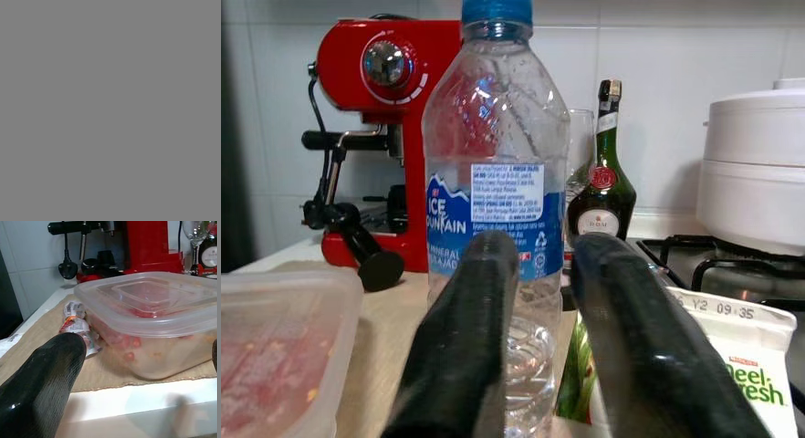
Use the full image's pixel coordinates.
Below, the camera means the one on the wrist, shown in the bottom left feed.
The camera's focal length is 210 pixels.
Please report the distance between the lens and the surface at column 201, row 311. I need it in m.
It's about 0.136 metres away.
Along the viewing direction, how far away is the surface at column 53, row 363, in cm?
I'd say 7.3 centimetres.
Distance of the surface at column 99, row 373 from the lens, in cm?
I'd estimate 18.3 centimetres.
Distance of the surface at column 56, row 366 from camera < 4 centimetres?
No.
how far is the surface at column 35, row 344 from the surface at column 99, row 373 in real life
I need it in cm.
approx 10.7 centimetres
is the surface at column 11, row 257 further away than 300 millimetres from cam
Yes.
